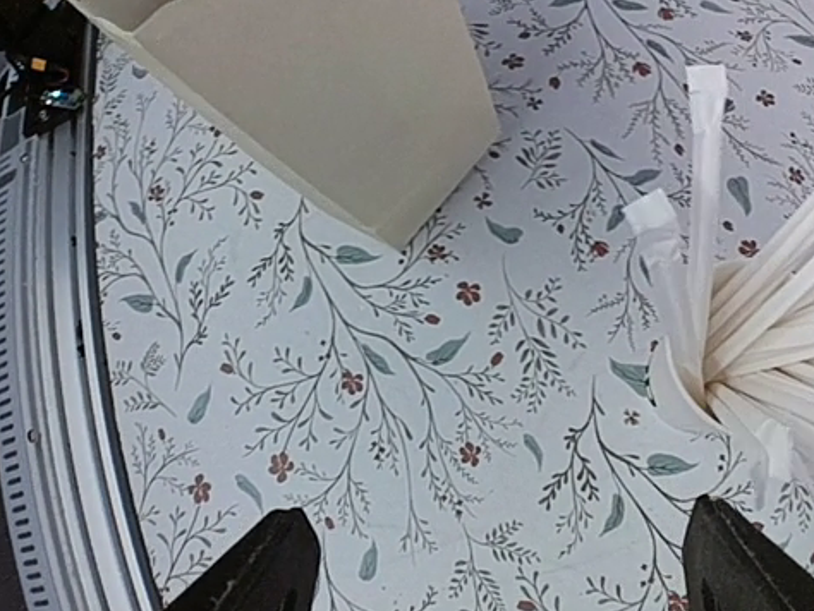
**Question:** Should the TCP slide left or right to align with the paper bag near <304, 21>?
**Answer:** Left.

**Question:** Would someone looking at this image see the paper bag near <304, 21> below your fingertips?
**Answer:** No.

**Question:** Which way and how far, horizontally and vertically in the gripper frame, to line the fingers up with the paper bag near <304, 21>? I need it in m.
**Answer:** 0.072 m left / 0.075 m up.

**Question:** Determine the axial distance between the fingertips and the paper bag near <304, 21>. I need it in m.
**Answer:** 0.165 m.

